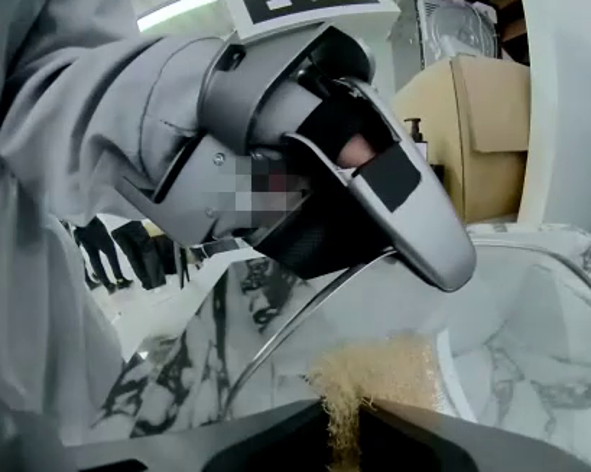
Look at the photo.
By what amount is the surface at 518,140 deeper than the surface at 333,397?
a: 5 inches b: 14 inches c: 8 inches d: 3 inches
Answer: b
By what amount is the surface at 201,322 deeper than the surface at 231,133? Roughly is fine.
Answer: 1 inch.
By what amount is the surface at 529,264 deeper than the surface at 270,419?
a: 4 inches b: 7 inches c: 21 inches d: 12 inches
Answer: a
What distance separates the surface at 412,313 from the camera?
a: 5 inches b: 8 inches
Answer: b
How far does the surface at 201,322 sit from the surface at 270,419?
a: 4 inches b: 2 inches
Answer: a
